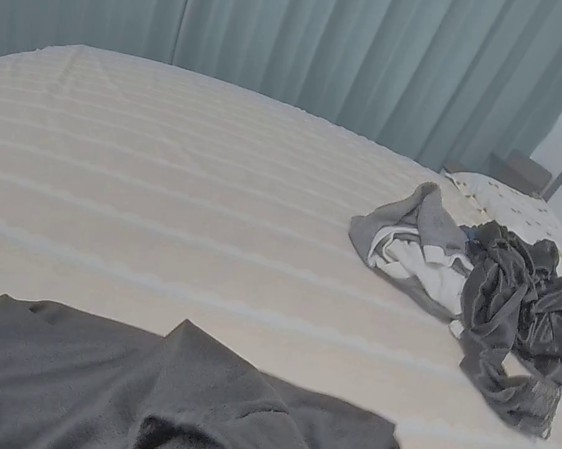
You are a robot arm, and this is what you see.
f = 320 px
Query: The spot at pixel <440, 330> and the spot at pixel <203, 185>: how much farther off is the second one? Answer in millimetres.
Result: 91 millimeters
Query: How much farther off is the spot at pixel <417, 82> than the spot at pixel <231, 151>? Answer in millimetres.
Result: 755 millimeters
Query: If I'm looking through this camera, how far away is the spot at pixel <54, 123>? Answer in millimetres.
Result: 480 millimeters
Query: Estimate how far the spot at pixel <231, 151> lies from the spot at pixel <417, 82> in the physical scene. Answer in millimetres.
Result: 1120 millimeters
Query: Which is the more distant of the spot at pixel <169, 59> and the spot at pixel <112, 393>?
Result: the spot at pixel <169, 59>
Query: If I drew a straight line from the spot at pixel <112, 393> to the spot at pixel <440, 330>, how long would it be? Answer in millimetres.
Result: 353 millimeters
